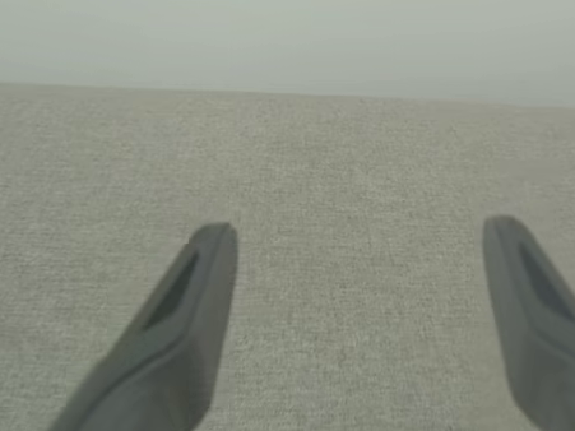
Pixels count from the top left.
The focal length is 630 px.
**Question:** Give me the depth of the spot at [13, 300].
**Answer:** Somewhere near 10.9 in.

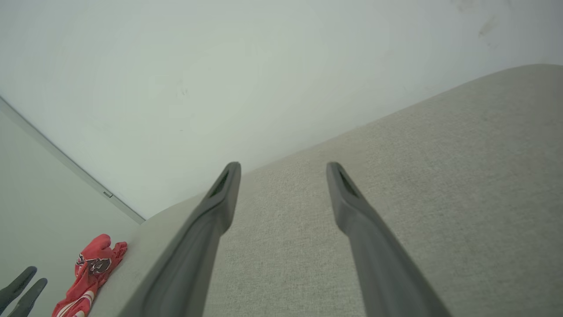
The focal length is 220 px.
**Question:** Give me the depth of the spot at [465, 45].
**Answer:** Somewhere near 19.2 in.

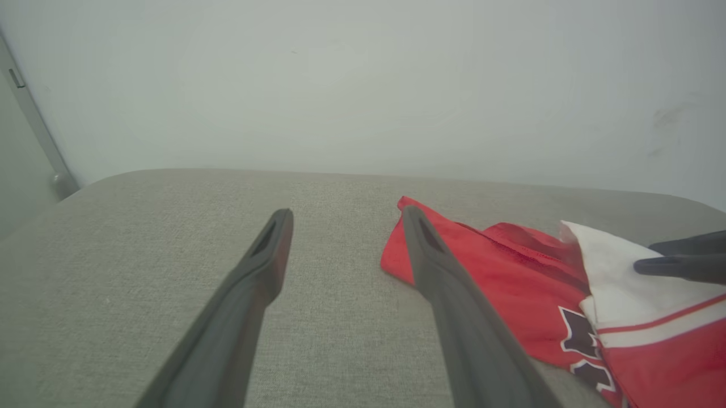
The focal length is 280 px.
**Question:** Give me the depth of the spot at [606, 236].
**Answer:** Somewhere near 8.9 in.

